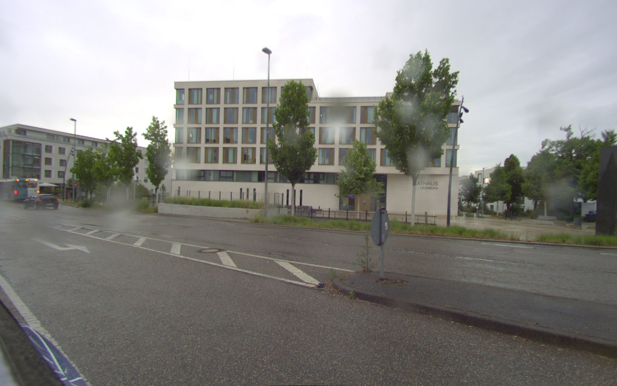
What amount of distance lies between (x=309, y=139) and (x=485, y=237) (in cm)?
979

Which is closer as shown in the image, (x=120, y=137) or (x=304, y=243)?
(x=304, y=243)

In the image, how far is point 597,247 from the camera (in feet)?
32.8

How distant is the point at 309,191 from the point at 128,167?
2923cm

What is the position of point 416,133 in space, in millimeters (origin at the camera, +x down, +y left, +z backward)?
(-2495, -4960, -14144)

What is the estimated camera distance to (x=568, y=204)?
52806mm

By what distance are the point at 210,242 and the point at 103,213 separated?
2135 centimetres

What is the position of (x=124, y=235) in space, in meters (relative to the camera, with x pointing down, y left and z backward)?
(1.63, 6.81, -12.20)

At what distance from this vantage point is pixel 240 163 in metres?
53.5

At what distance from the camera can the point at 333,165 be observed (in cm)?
5145

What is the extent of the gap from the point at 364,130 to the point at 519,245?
4214 centimetres

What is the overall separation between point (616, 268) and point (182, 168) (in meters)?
55.9

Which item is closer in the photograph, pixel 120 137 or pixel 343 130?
pixel 120 137

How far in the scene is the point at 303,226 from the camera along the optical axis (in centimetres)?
1578

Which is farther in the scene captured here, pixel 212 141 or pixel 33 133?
pixel 33 133

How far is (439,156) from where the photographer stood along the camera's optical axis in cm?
1472

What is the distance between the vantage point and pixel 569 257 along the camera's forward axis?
7.92 m

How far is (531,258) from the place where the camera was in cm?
761

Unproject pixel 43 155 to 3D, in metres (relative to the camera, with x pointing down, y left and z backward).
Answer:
(-8.79, 64.45, -79.38)

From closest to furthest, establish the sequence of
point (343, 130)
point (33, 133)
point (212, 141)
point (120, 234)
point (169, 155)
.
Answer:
1. point (120, 234)
2. point (169, 155)
3. point (343, 130)
4. point (212, 141)
5. point (33, 133)

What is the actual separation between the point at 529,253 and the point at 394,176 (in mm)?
44126

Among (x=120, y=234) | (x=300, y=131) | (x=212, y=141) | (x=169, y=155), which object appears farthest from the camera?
(x=212, y=141)

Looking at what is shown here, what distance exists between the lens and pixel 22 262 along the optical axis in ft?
23.9
